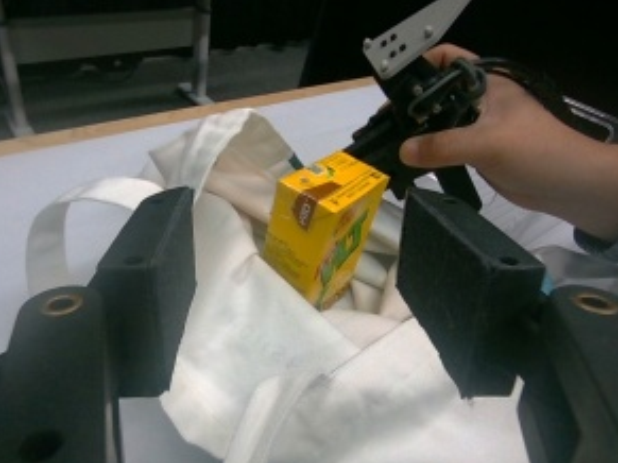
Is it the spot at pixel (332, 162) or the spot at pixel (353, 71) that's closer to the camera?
the spot at pixel (332, 162)

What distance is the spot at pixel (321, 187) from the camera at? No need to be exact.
10 inches

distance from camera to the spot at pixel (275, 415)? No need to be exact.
7 inches

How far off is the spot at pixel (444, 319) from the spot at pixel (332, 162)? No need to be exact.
8 inches

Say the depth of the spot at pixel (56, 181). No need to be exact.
15 inches

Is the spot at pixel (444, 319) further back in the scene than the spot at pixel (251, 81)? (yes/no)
no

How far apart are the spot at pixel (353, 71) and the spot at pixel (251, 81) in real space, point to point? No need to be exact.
31 inches

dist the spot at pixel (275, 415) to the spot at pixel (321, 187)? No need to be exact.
5 inches

